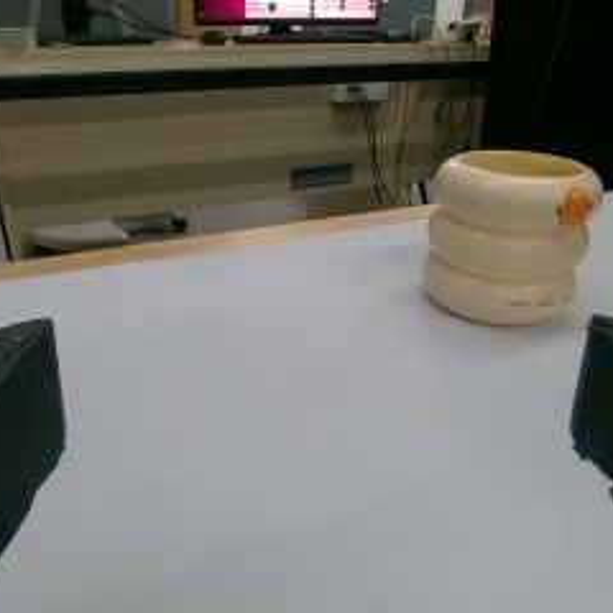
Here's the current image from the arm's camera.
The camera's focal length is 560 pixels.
Input: Range to the cup, in inches? Roughly is fine.
Output: 13 inches
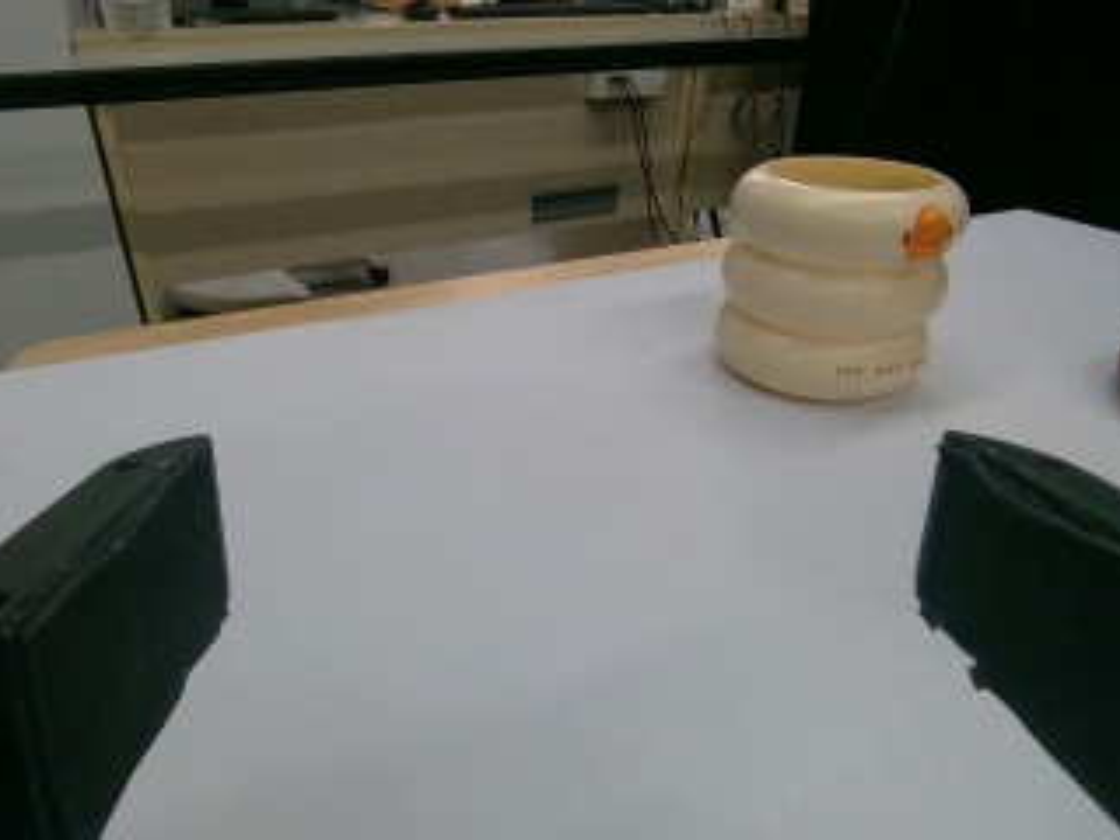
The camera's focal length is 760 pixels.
Input: Range to the cup, in inches? Roughly is fine.
Output: 13 inches
